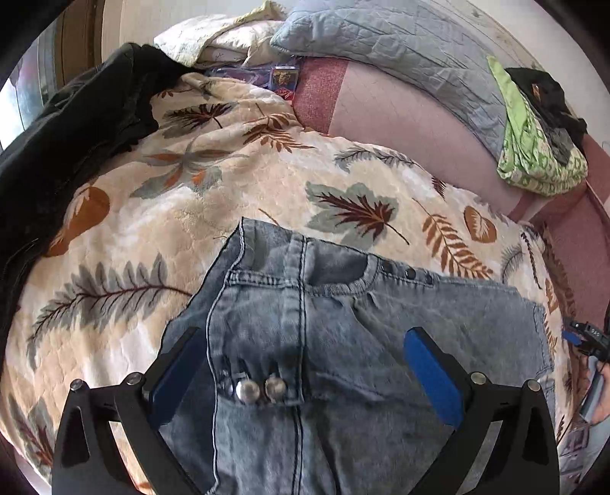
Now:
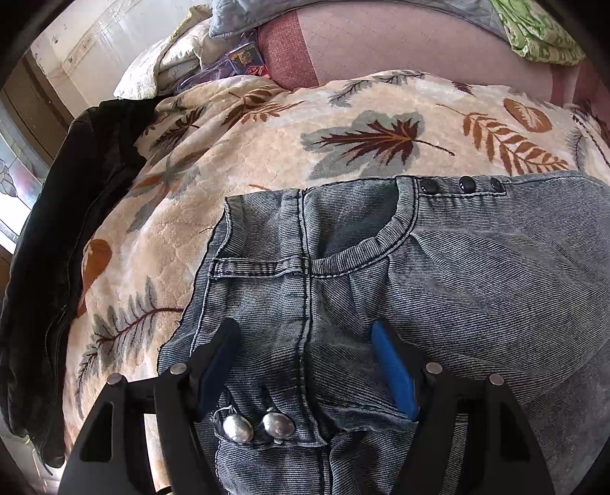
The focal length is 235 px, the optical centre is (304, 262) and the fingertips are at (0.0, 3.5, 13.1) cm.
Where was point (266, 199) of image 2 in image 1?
[278, 232]
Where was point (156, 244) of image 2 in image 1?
[175, 228]
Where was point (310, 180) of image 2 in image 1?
[308, 228]
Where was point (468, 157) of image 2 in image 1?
[418, 248]
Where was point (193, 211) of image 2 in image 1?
[212, 212]
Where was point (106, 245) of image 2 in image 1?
[106, 199]
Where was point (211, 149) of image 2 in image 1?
[232, 158]
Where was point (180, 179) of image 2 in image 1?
[199, 173]
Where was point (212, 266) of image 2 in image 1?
[228, 273]
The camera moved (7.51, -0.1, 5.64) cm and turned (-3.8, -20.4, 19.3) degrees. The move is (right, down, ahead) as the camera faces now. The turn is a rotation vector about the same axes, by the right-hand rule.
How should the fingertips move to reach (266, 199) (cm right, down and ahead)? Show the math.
Match in image 1: (278, 232)
Lens distortion: small
With the camera's turn undone = (278, 232) rotated by (3.8, 20.4, -19.3) degrees = (350, 212)
Shift in x = 350 - 266 = 84 px
Pixels from centre = 350 - 304 = 46 px
Depth = (focal length * move right - pixels from centre * move ahead) / shift = (235 * 7.51 - 46 * 5.64) / 84 = (1764.85 - 259.44) / 84 = 1505.41 / 84 = 17.9 cm
Right of the camera = (x - centre x) * depth / focal length = (266 - 304) * 17.9 / 235 = -2.9 cm
Down from the camera = (y - centre y) * depth / focal length = (199 - 262) * 17.9 / 235 = -4.8 cm
Offset = (right, down, depth) - fingertips = (-2.9, -4.8, 17.9) - (0.0, 3.5, 13.1) = (-2.9, -8.3, 4.8) cm
Between the fingers? no
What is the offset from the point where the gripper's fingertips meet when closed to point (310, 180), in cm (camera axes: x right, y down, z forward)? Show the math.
Match in image 1: (308, 228)
Lens distortion: small
With the camera's turn undone = (308, 228) rotated by (3.8, 20.4, -19.3) degrees = (379, 195)
Shift in x = 379 - 310 = 69 px
Pixels from centre = 379 - 304 = 75 px
Depth = (focal length * move right - pixels from centre * move ahead) / shift = (235 * 7.51 - 75 * 5.64) / 69 = (1764.85 - 423) / 69 = 1341.85 / 69 = 19.4 cm
Right of the camera: about 0.5 cm
Down from the camera: about -7.0 cm
Offset = (right, down, depth) - fingertips = (0.5, -7.0, 19.4) - (0.0, 3.5, 13.1) = (0.5, -10.5, 6.3) cm
Between the fingers? no
